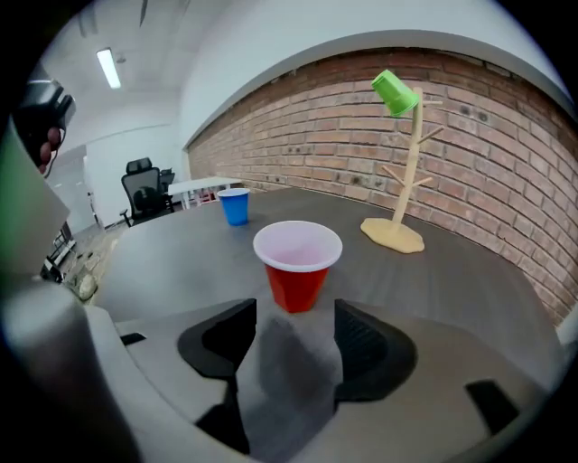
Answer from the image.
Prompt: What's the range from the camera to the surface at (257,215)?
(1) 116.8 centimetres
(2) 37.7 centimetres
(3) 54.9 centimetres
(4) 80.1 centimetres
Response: (2) 37.7 centimetres

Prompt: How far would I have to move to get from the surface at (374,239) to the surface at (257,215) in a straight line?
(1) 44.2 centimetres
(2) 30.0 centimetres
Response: (2) 30.0 centimetres

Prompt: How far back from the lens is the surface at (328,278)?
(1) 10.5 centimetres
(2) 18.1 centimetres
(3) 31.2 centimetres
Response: (2) 18.1 centimetres

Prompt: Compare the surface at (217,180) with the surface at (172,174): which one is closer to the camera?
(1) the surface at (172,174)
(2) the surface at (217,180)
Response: (2) the surface at (217,180)

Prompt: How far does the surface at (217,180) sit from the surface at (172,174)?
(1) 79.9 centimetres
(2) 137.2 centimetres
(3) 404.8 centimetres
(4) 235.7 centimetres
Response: (4) 235.7 centimetres

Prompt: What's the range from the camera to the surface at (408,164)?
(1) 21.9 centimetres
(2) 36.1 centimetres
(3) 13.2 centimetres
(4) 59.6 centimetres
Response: (1) 21.9 centimetres

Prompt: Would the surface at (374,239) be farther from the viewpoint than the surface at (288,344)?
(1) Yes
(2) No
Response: (1) Yes

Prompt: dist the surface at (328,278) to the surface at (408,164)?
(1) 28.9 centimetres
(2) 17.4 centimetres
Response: (1) 28.9 centimetres

